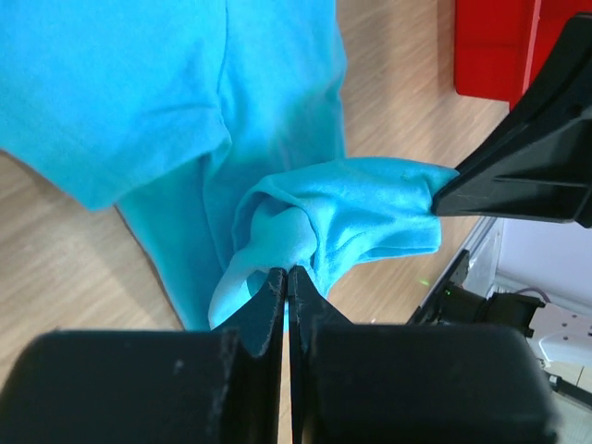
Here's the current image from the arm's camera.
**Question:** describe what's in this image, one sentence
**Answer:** A wrist camera view of a turquoise garment or cloth on a light wood surface, with a black gripper at the bottom, another black gripper holding a corner of the fabric on the right, and part of a red object at the top right.

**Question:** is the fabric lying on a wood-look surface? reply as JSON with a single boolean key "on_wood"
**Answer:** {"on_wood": true}

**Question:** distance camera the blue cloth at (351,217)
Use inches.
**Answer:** 7.6

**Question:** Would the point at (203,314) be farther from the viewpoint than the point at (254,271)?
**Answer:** Yes

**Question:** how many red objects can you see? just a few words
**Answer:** One, at the top right

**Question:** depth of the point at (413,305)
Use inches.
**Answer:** 21.2

